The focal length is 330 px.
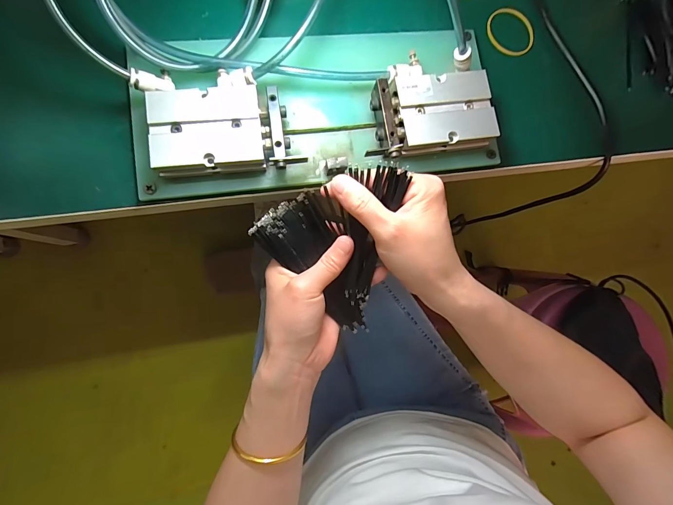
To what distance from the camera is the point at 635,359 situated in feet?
1.69

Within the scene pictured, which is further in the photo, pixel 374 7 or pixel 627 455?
pixel 374 7

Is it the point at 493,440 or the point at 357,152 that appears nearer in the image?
the point at 357,152

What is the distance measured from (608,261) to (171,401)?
1.50m

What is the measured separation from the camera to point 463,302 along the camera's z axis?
22.5 centimetres

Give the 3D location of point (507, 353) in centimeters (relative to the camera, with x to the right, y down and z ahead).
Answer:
(13.0, 7.6, 24.9)

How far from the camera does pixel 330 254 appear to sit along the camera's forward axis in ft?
0.80

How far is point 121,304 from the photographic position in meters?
0.93

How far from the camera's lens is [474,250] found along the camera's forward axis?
105.4 centimetres

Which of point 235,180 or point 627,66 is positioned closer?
point 235,180

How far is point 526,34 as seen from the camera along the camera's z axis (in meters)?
0.30

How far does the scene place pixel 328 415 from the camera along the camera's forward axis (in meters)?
0.48

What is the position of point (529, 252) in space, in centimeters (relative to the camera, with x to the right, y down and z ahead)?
(72.2, -0.1, 122.8)

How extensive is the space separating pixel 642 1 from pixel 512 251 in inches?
40.12

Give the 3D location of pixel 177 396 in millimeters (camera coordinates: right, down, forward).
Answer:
(-436, 395, 904)

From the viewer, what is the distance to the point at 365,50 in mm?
269

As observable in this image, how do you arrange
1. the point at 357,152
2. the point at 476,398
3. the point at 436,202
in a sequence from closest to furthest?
the point at 436,202 → the point at 357,152 → the point at 476,398

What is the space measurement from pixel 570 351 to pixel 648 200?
47.07 inches

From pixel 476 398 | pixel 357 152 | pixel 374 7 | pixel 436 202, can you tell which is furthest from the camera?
pixel 476 398

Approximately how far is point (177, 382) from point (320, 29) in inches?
36.99

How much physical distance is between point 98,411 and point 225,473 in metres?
0.91

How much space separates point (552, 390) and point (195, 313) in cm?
90.9

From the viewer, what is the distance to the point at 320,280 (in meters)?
0.24
